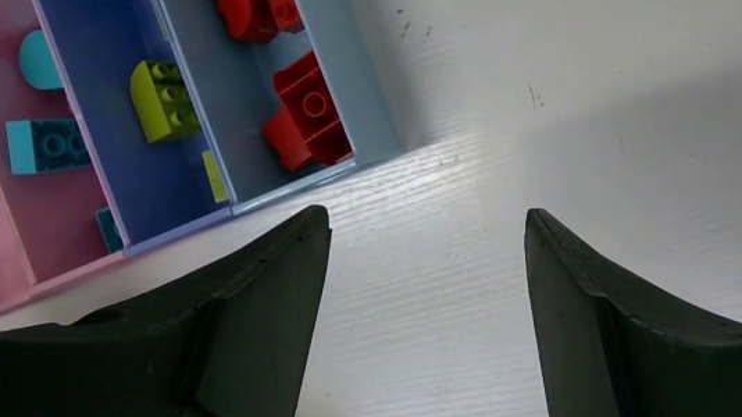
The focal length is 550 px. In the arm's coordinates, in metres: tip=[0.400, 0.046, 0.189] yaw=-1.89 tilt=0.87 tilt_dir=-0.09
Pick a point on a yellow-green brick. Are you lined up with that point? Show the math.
Yellow-green brick: at (160, 97)
Spot straight below the gripper: (518, 174)
Offset right in the picture ≈ -0.213 m
Offset up in the picture ≈ 0.045 m
Picture right, in the arm's axes = (cos(yaw), sin(yaw)) = (cos(-1.89), sin(-1.89)) = (-0.314, -0.949)
Picture up, in the arm's axes = (-sin(yaw), cos(yaw)) = (0.949, -0.314)
Move = offset right * picture right + offset up * picture up = -0.213 * (-0.314, -0.949) + 0.045 * (0.949, -0.314) = (0.110, 0.188) m
Target = tip + move = (0.400, 0.046) + (0.110, 0.188) = (0.510, 0.234) m
Distance to move = sqrt(0.110^2 + 0.188^2) = 0.218 m
Lined up (within 0.02 m)? 0.218 >= 0.02, so no
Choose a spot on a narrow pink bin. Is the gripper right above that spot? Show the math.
Narrow pink bin: at (46, 241)
Spot straight below the gripper: (518, 174)
Offset right in the picture ≈ -0.281 m
Offset up in the picture ≈ -0.042 m
Picture right, in the arm's axes = (cos(yaw), sin(yaw)) = (cos(-1.89), sin(-1.89)) = (-0.314, -0.949)
Picture up, in the arm's axes = (-sin(yaw), cos(yaw)) = (0.949, -0.314)
Move = offset right * picture right + offset up * picture up = -0.281 * (-0.314, -0.949) + (-0.042) * (0.949, -0.314) = (0.048, 0.280) m
Target = tip + move = (0.400, 0.046) + (0.048, 0.280) = (0.448, 0.326) m
Distance to move = sqrt(0.048^2 + 0.280^2) = 0.284 m
Lined up (within 0.02 m)? 0.284 >= 0.02, so no
